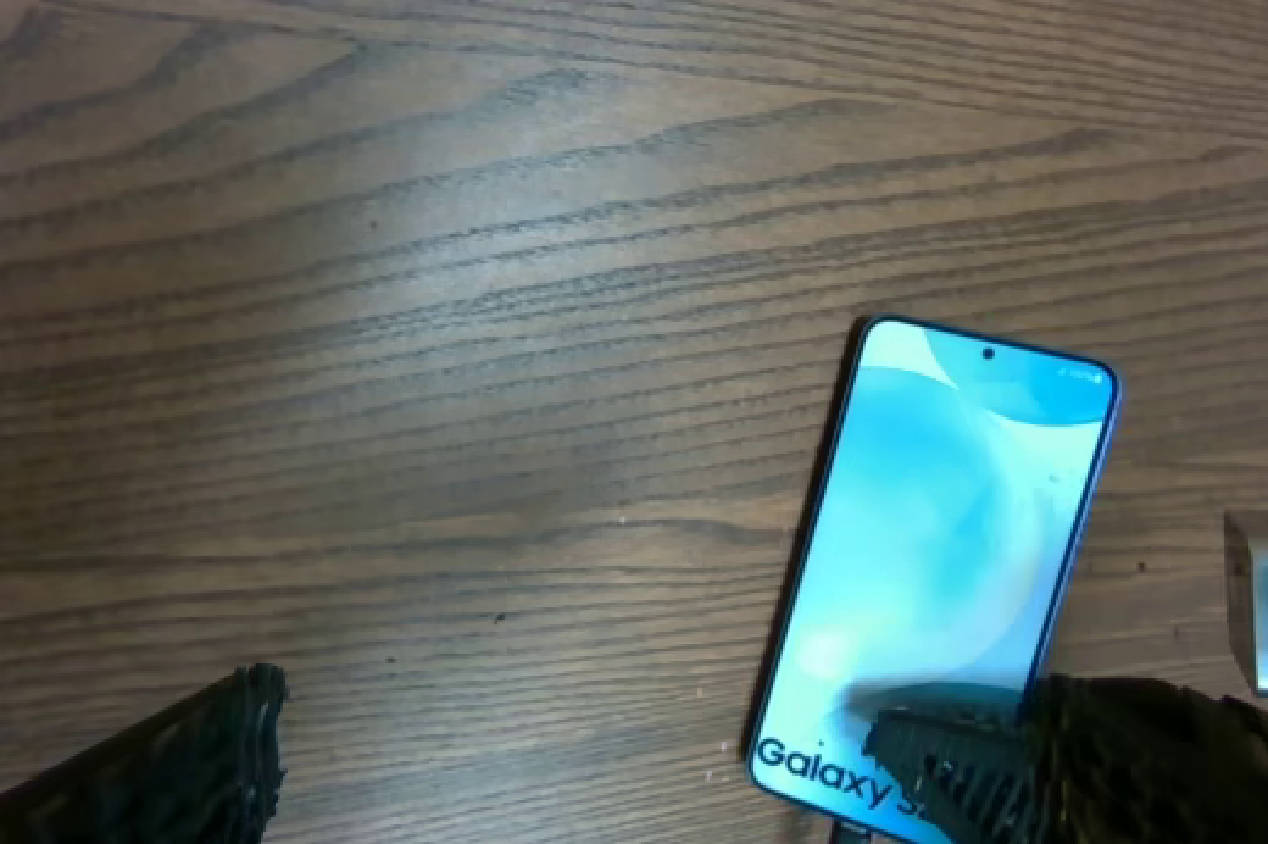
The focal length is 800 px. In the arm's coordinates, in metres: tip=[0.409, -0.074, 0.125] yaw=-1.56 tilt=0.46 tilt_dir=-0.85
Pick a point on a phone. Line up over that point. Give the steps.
Phone: pixel (974, 415)
Going straight down, the gripper lands at: (488, 488)
Gap right in the image ≈ 0.146 m
Gap up in the image ≈ 0.018 m
Image right, in the arm's axes = (cos(yaw), sin(yaw)) = (cos(-1.56), sin(-1.56)) = (0.011, -1.000)
Image up, in the arm's axes = (-sin(yaw), cos(yaw)) = (1.000, 0.011)
Move = gap right × image right + gap up × image up = 0.146 × (0.011, -1.000) + 0.018 × (1.000, 0.011) = (0.020, -0.146) m
Goal = tip + move = (0.409, -0.074) + (0.020, -0.146) = (0.429, -0.220) m
Distance to move = √(0.020² + (-0.146)²) = 0.147 m
Lined up before the move (within 0.02 m)? 0.147 ≥ 0.02, so no
